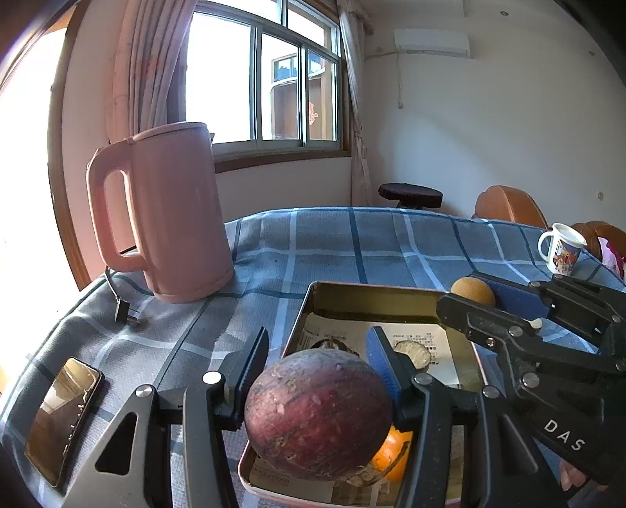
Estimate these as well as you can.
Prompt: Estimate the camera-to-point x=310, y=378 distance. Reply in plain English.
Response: The camera is 0.06 m from point x=310, y=378.

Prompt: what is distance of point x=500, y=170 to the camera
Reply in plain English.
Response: About 1.75 m.

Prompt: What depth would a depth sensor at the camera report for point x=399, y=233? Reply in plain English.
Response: Estimated at 0.41 m.

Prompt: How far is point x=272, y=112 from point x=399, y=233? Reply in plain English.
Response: It's about 1.48 m.

